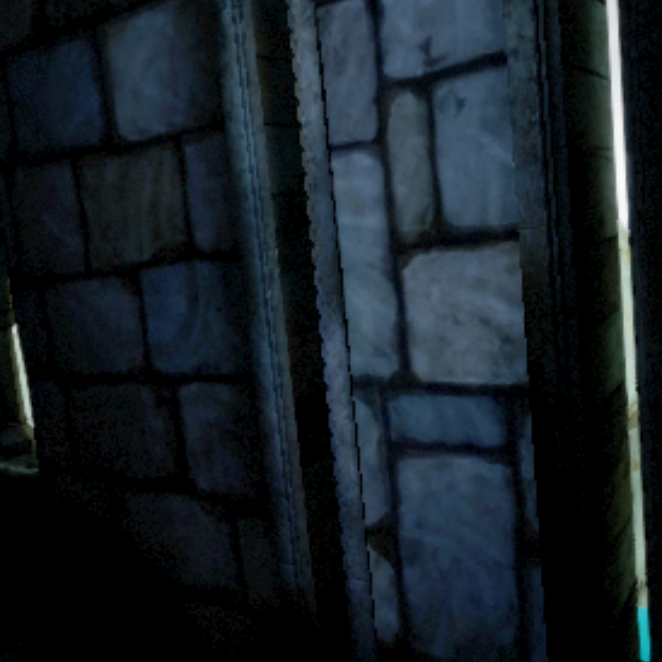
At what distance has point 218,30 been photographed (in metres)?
2.53

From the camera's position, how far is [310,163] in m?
2.45

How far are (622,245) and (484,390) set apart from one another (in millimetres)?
31470

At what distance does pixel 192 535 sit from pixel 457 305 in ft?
4.84

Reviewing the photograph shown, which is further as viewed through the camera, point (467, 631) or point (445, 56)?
point (467, 631)

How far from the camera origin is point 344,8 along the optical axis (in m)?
2.31

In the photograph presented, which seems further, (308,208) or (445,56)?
(308,208)

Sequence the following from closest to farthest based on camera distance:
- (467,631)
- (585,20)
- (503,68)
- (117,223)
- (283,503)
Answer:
(503,68) < (585,20) < (467,631) < (283,503) < (117,223)

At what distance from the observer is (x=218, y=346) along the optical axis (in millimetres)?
2800

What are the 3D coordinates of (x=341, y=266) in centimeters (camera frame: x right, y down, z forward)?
(2, -21, 248)

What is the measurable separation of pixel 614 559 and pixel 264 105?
6.01 ft

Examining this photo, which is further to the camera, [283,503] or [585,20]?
[283,503]

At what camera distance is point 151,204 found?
285 cm

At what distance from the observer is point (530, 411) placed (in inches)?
88.7

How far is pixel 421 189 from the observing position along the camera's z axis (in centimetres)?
230

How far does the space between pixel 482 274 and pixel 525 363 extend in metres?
0.28

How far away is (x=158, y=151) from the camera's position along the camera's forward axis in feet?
9.11

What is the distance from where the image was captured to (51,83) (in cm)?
300

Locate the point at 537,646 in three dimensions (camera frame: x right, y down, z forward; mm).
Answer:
(595, 926, 2380)

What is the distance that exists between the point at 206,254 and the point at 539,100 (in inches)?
48.6

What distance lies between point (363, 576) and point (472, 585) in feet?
1.23

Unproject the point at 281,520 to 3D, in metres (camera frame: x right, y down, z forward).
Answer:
(-0.19, 0.67, 2.78)

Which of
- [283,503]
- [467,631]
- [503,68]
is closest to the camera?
[503,68]
